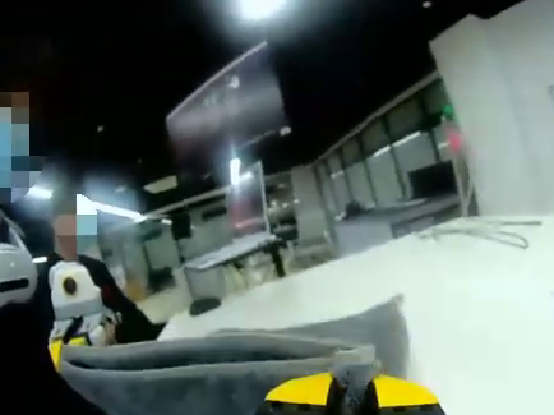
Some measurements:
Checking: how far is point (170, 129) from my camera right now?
111.8 centimetres
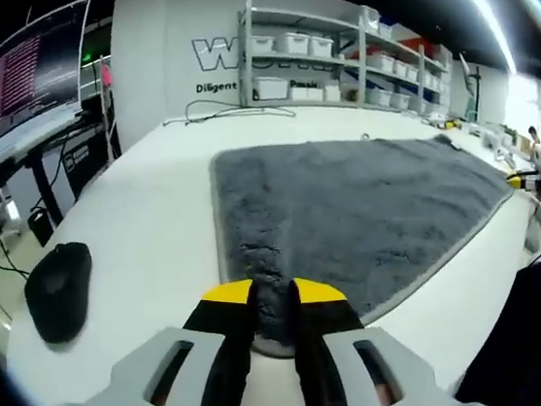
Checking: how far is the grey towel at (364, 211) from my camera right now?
19.5 centimetres
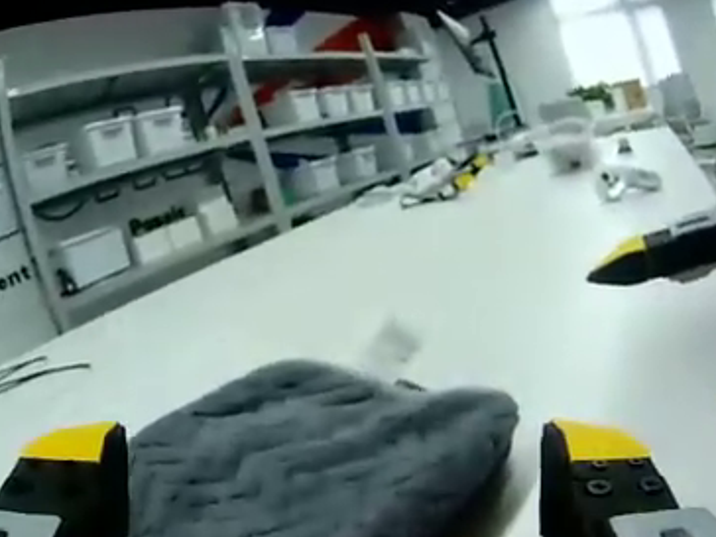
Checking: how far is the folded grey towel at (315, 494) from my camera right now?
16.2 centimetres
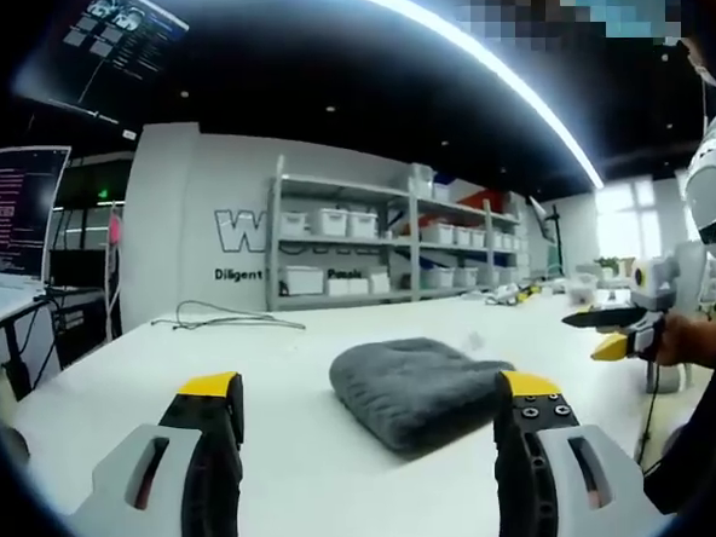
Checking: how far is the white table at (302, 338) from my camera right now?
65.4 centimetres
